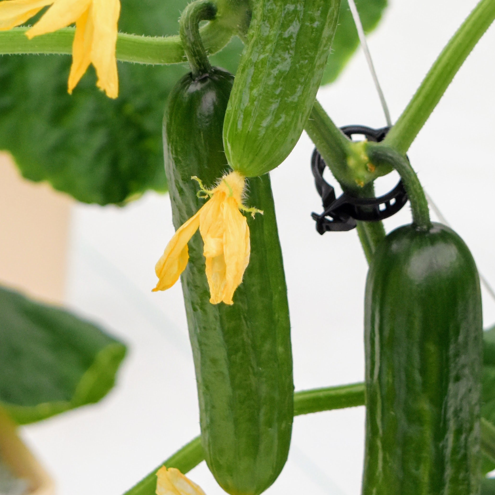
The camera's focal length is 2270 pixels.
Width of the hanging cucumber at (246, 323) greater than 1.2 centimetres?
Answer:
yes
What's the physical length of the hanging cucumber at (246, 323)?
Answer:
roughly 12.0 centimetres
